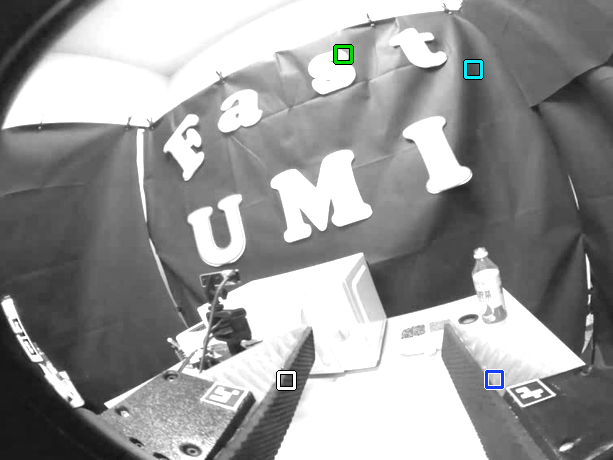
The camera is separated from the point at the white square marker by 10.1 cm.
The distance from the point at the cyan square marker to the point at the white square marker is 109.0 cm.
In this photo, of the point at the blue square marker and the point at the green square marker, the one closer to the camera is the point at the blue square marker.
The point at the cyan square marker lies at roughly 64.2 cm from the camera.
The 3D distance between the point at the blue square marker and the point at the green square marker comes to 119.3 cm.
